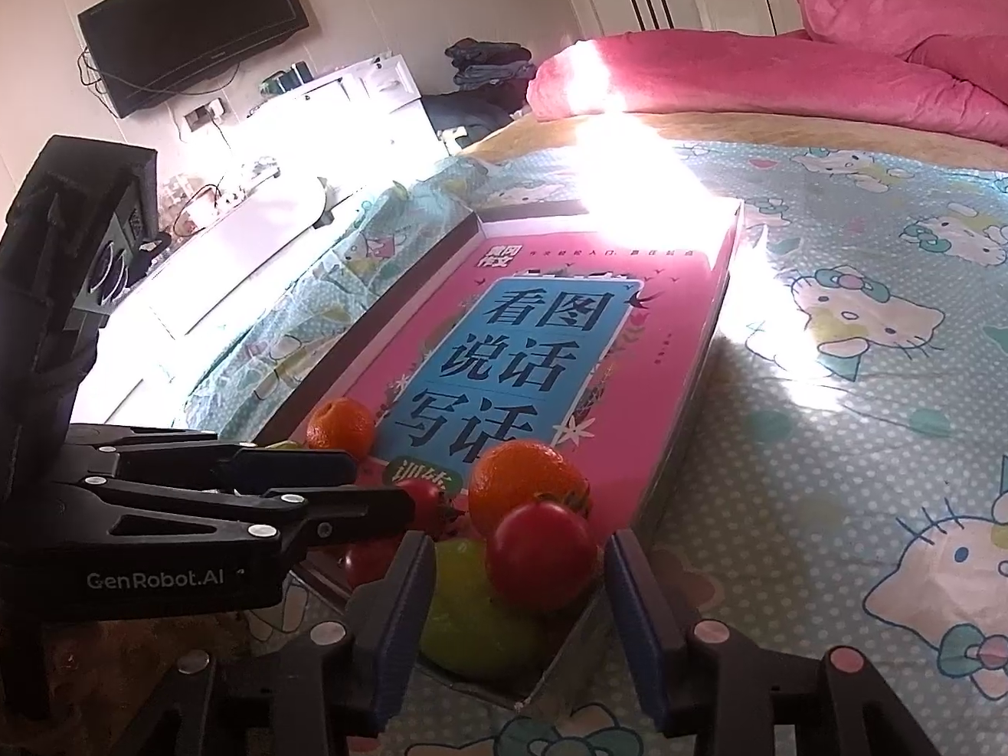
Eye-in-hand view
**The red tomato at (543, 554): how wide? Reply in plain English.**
From the image, the width of the red tomato at (543, 554) is estimated at 29 mm.

